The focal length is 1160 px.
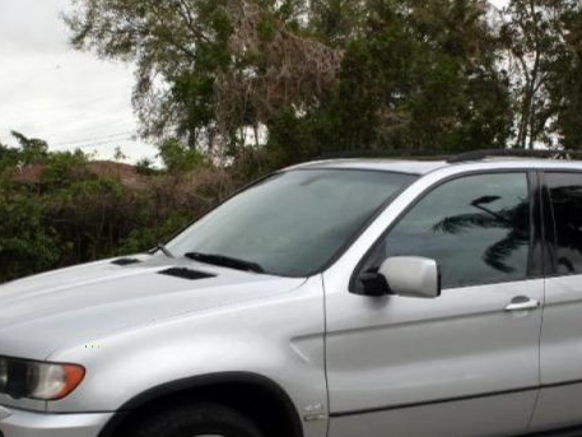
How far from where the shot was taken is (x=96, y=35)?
4515 cm

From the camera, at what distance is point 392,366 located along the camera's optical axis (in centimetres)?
513

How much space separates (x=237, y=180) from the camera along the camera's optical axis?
15.4m

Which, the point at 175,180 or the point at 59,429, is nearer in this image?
the point at 59,429

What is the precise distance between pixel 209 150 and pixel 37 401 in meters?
18.0

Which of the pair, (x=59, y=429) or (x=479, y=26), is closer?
(x=59, y=429)

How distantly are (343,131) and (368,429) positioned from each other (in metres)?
6.77

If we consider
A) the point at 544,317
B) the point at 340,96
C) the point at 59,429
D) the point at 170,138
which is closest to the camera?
the point at 59,429

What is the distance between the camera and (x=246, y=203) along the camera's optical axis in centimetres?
621

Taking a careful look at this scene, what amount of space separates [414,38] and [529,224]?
8.83 meters

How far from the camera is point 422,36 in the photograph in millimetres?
14943

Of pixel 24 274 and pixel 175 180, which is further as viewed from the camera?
pixel 175 180

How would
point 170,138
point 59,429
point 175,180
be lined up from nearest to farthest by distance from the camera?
point 59,429, point 175,180, point 170,138

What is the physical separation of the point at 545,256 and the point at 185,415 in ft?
7.11

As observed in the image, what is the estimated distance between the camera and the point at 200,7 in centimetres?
4434

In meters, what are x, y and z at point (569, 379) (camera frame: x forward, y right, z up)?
(5.72, 1.40, -0.80)

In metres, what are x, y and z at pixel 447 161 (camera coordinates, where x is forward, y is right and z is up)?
(5.80, 0.79, 0.29)

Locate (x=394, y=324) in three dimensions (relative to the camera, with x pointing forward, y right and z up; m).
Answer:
(5.13, 0.46, -0.47)

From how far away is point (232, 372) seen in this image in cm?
467

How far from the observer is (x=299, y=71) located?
69.4ft

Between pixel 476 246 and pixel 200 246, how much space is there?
4.59 feet

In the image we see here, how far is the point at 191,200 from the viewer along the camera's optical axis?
13474 millimetres

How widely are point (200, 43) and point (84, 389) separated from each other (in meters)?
36.2
